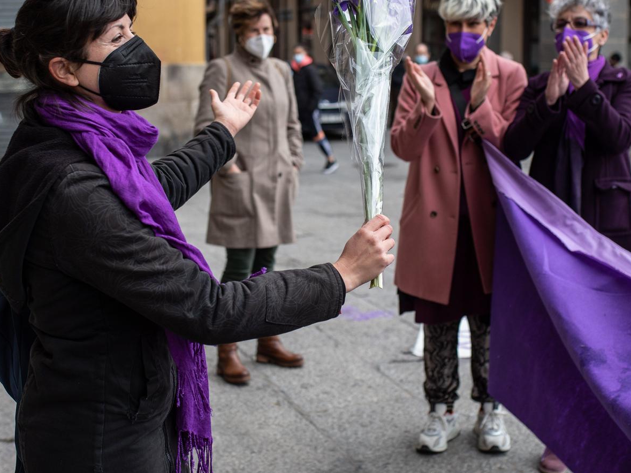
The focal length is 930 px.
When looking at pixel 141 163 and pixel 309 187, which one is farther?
pixel 309 187

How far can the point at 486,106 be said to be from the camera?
11.3ft

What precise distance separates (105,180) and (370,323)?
12.7 ft

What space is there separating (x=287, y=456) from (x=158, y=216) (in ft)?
7.02

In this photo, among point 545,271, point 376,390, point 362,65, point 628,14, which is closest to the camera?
point 362,65

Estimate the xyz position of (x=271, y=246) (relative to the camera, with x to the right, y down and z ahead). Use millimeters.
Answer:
(-221, 49, 4714)

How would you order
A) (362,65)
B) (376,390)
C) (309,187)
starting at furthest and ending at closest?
1. (309,187)
2. (376,390)
3. (362,65)

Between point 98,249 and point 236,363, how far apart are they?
2897 millimetres

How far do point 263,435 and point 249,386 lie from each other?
61 cm

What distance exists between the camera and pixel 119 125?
6.21ft

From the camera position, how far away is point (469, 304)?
362 centimetres

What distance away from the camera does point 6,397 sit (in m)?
4.41

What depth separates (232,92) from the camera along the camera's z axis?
8.30 ft

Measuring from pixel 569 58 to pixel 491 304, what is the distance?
3.03 ft

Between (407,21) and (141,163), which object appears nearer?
(141,163)

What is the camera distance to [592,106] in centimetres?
330

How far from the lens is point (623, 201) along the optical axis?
3.49 m

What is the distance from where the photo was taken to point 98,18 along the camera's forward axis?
1828mm

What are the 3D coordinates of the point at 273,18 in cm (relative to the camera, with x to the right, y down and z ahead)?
(-22, -112, 479)

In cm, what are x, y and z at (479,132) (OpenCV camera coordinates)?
(61, -38, 345)

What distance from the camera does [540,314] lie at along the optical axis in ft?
10.2

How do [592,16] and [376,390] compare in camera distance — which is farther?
[376,390]

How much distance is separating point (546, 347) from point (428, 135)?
0.87 metres
